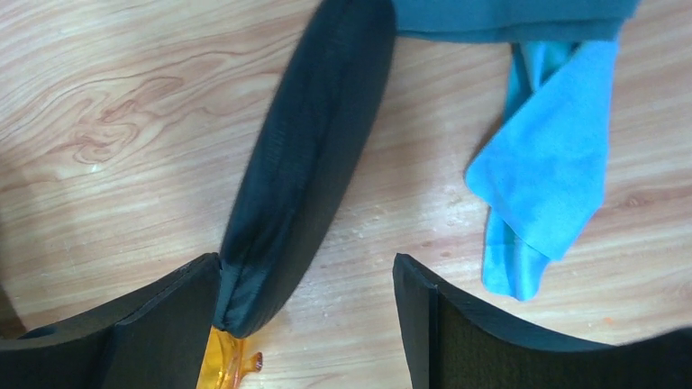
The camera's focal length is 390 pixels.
<question>Roughly how long would you say the light-blue cloth at (535,175) is? Use cm. Return JSON.</question>
<answer>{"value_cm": 11.7}</answer>
<question>Depth estimate for the light-blue cloth at (535,175), please. Use cm. Return JSON.</question>
<answer>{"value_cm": 17.2}</answer>
<question>From the camera, how far is the small cloth at (471,22)? Use cm. Return JSON.</question>
<answer>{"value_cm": 16.3}</answer>
